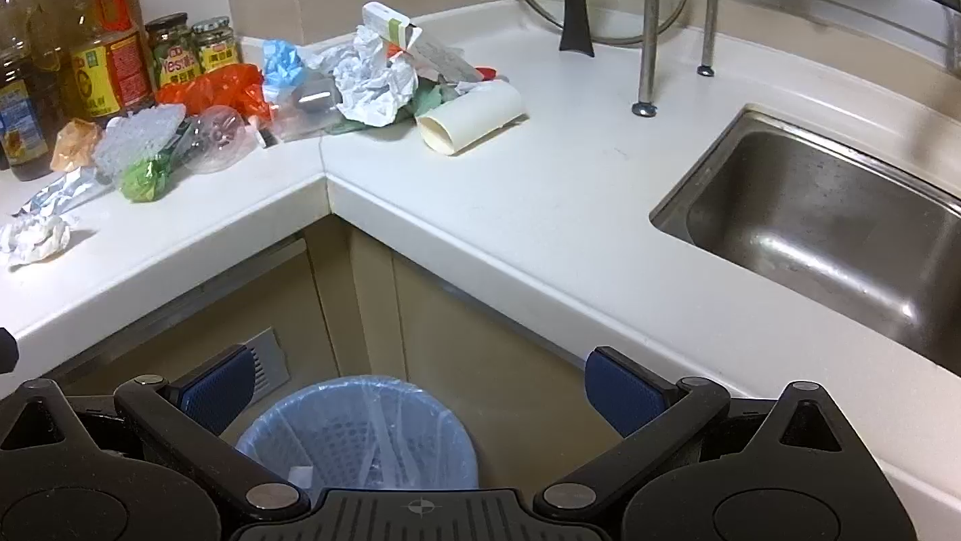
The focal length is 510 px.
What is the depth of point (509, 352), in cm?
38.7
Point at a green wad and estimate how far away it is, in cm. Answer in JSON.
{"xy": [144, 180], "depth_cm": 40.6}
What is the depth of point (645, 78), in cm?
48.9
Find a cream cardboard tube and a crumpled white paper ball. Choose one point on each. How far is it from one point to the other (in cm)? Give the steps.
Cream cardboard tube: pixel (469, 123), depth: about 45.2 cm
Crumpled white paper ball: pixel (32, 239), depth: about 34.3 cm
Gap across the image: about 38.9 cm
Depth gap = 45.2 - 34.3 = 10.9 cm
Total distance = sqrt(gap across the image^2 + depth gap^2) = sqrt(38.9^2 + 10.9^2) = 40.4 cm
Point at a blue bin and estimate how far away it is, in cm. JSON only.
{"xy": [358, 438], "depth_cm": 56.7}
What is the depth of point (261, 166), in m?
0.46
